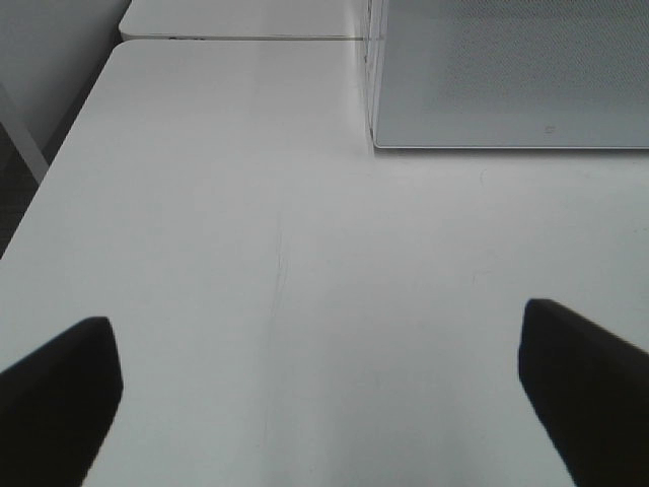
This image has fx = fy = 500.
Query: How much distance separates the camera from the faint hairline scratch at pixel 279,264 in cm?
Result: Roughly 45.2 centimeters from the viewpoint.
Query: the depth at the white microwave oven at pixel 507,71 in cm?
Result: Somewhere near 45.8 centimeters.
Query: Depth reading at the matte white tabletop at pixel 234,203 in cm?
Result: About 50.3 centimeters from the camera.
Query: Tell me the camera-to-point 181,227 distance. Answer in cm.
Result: Estimated at 48.4 centimeters.
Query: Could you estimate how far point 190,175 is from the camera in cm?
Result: Depth: 53.2 centimeters.
